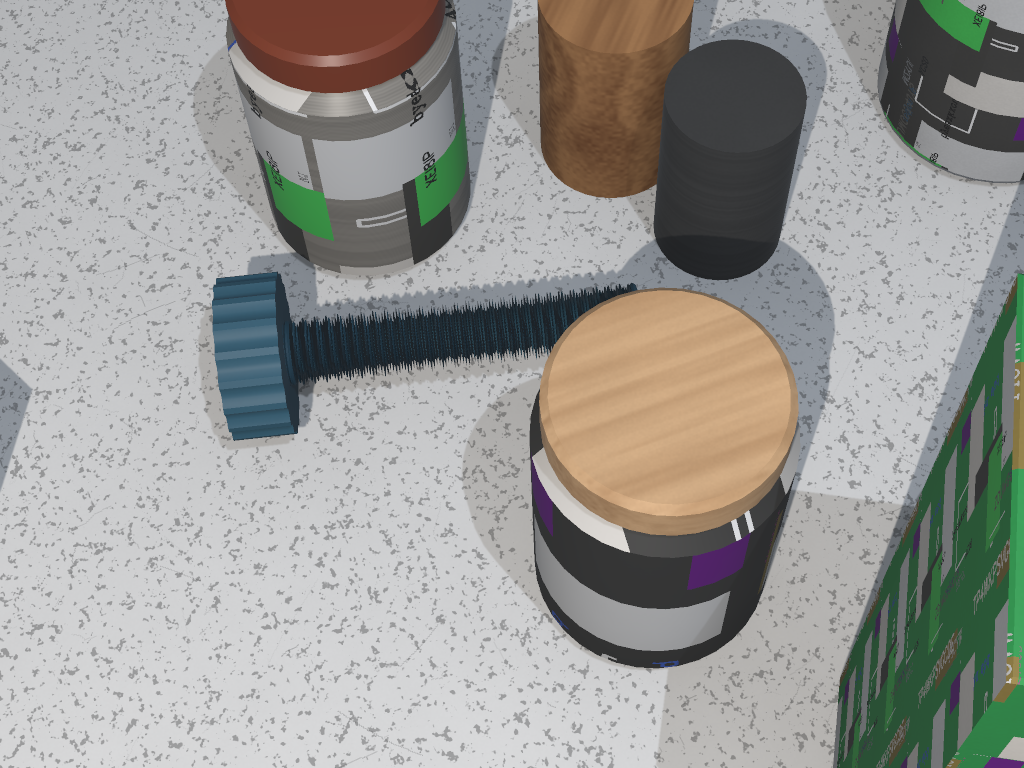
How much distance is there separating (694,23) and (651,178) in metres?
0.07

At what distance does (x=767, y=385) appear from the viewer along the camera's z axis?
395 mm

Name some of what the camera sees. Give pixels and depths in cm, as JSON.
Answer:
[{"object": "jar", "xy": [660, 474], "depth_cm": 38.5}, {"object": "cylinder", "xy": [727, 157], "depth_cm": 47.6}]

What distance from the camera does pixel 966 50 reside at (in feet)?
1.63

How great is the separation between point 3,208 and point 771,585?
0.902 ft

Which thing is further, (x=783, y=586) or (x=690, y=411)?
(x=783, y=586)

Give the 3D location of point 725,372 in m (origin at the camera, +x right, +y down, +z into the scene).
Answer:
(0.050, -0.003, 0.397)

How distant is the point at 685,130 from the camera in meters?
0.48

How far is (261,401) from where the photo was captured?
477mm

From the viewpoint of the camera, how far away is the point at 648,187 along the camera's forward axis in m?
0.55

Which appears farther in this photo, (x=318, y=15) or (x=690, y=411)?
(x=318, y=15)

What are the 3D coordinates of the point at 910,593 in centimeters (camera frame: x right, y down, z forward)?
(8.4, 4.4, 35.8)

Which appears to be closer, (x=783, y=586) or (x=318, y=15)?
(x=318, y=15)

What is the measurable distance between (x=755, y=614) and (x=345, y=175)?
170mm

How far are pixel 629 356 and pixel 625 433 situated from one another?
0.02 m

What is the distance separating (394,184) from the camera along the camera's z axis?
19.33 inches

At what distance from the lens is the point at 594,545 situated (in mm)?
404

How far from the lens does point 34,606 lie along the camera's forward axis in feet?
1.60
